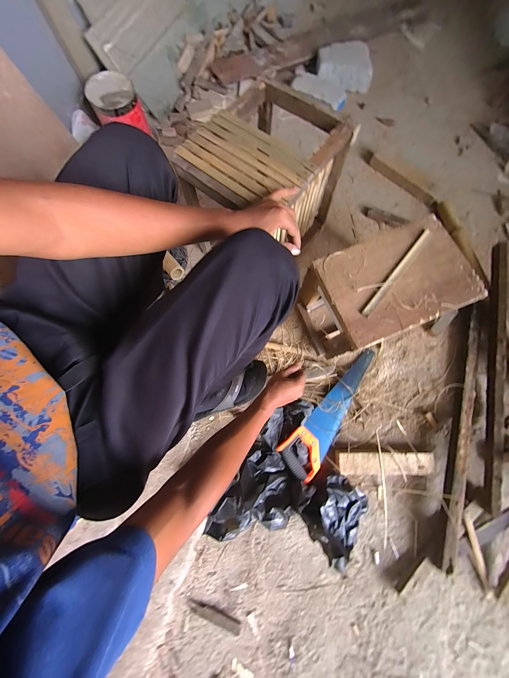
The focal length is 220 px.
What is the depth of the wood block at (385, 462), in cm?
62.8
